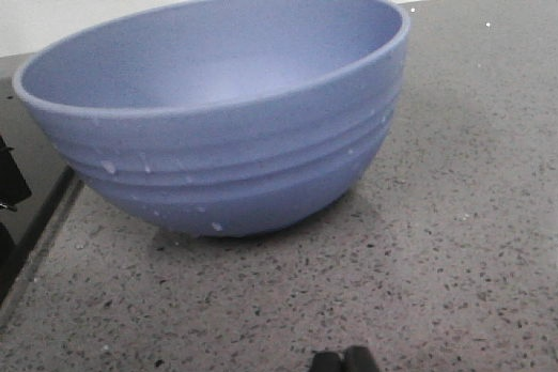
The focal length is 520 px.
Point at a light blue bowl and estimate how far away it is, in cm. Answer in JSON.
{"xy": [219, 112], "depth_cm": 14.9}
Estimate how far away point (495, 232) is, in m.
0.211
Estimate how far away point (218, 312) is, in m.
0.188
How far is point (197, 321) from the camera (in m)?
0.186
